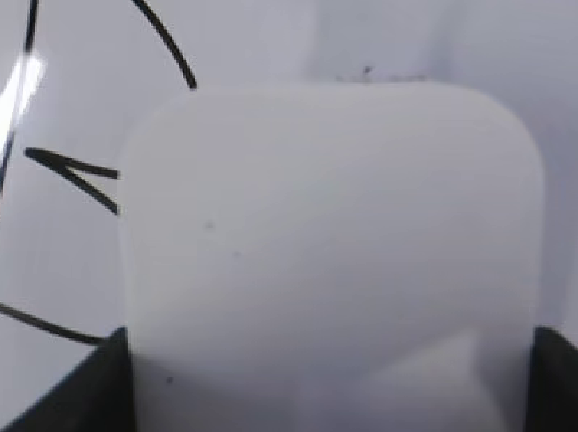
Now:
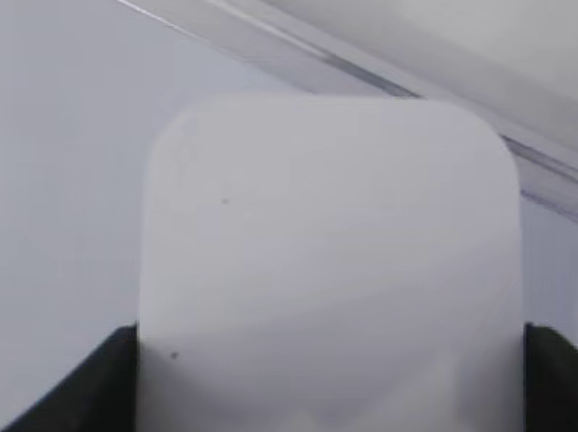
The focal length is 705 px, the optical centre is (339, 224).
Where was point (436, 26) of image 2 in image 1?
out of view
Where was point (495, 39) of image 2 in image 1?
out of view
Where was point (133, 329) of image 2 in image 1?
on the gripper
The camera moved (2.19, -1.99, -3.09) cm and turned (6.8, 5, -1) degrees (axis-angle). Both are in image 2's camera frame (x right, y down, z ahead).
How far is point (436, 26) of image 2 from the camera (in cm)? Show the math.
Match in image 1: out of view, so can't triangulate
Estimated depth ≈ 20.5 cm
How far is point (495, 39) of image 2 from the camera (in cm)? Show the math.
Match in image 1: out of view, so can't triangulate
Estimated depth ≈ 20.4 cm
